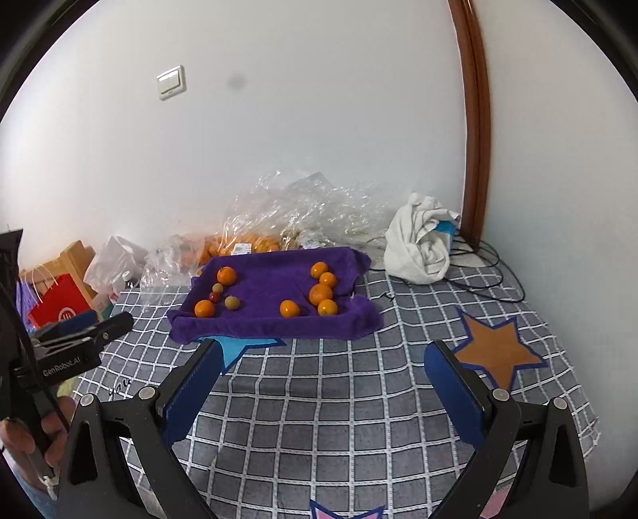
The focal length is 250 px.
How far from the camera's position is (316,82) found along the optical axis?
46.3cm

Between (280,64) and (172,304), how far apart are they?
619 millimetres

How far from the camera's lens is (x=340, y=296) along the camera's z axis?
43.9 centimetres

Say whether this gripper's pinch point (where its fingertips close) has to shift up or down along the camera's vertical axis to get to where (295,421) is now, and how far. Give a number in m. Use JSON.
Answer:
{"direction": "down", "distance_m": 0.147}

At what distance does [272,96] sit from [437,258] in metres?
0.53

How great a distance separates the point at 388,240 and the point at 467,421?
18.22 inches

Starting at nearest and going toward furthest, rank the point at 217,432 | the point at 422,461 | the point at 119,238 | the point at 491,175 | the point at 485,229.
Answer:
the point at 422,461, the point at 217,432, the point at 491,175, the point at 485,229, the point at 119,238

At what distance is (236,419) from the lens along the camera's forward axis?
0.27m

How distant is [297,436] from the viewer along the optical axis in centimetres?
24.4

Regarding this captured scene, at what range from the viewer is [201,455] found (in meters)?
0.22

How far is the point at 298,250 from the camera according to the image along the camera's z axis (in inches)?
20.97

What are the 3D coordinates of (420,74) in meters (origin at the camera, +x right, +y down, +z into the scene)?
(0.246, -0.501, 0.437)

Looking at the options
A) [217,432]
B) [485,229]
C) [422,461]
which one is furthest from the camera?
[485,229]

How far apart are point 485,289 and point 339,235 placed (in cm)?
35.5

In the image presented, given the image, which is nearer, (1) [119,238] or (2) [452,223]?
(2) [452,223]

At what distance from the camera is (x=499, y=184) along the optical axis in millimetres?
484

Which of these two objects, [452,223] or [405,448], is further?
[452,223]

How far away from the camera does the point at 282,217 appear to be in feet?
2.02

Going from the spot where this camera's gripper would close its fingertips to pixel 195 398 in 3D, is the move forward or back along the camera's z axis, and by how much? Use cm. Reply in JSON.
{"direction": "back", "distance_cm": 5.2}

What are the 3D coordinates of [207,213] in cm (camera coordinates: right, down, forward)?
(-33.9, -17.0, 64.5)

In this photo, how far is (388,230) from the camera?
53.6cm

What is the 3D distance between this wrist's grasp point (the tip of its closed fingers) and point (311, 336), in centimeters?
25.6

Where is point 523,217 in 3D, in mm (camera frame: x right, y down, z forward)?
(454, -123, 413)

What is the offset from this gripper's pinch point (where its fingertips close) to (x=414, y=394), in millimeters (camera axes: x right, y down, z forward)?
(112, 116, 136)

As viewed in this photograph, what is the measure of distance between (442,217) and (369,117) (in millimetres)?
306

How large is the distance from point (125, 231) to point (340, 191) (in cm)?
75.5
